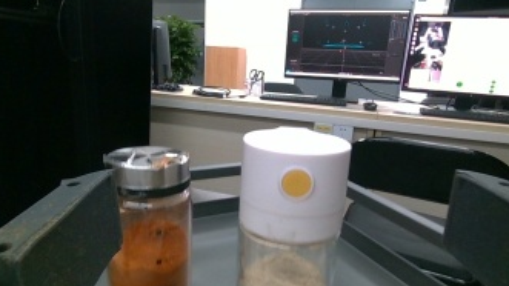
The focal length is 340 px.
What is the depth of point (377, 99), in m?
1.880
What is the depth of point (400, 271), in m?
0.309
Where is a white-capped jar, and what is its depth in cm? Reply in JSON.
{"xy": [296, 157], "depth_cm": 17.8}
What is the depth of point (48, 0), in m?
1.421
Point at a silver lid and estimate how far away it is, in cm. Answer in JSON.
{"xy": [151, 166], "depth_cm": 22.0}
